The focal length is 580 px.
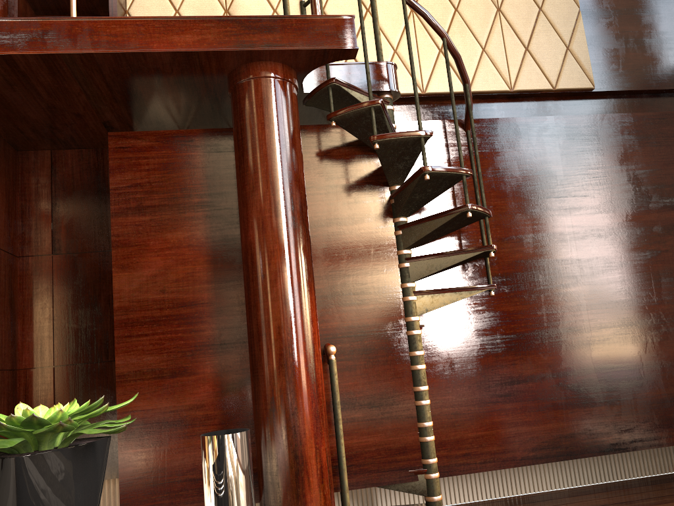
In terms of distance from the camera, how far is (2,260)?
2990mm

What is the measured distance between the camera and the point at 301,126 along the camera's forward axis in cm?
298

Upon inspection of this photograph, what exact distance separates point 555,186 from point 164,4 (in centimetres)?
257

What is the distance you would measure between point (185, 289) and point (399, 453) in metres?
1.27

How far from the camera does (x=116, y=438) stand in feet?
10.2

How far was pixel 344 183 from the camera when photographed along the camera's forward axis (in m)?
2.96

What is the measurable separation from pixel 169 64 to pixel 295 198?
2.63ft

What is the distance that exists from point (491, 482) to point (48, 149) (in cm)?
317

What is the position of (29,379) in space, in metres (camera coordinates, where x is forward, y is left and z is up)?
(3.09, 1.62, -0.67)

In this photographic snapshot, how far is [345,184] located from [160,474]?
5.26ft

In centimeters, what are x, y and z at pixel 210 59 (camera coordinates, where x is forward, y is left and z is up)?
(254, 55, 84)

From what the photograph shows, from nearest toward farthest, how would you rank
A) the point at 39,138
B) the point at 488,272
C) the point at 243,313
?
the point at 243,313 → the point at 488,272 → the point at 39,138

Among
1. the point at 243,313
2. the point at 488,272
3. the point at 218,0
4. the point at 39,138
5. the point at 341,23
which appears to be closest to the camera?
the point at 341,23

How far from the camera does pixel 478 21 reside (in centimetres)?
390

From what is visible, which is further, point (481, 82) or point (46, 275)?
point (481, 82)

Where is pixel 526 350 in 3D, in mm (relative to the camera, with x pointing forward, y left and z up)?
(2930, -953, -487)

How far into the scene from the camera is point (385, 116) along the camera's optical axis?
2.75 m

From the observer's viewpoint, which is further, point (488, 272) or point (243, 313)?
point (488, 272)

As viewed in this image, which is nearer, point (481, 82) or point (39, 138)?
point (39, 138)

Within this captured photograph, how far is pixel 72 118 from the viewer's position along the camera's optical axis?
297cm

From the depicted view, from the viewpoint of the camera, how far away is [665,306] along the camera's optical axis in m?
3.08

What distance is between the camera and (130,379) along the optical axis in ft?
8.66

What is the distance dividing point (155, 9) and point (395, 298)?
2328 mm
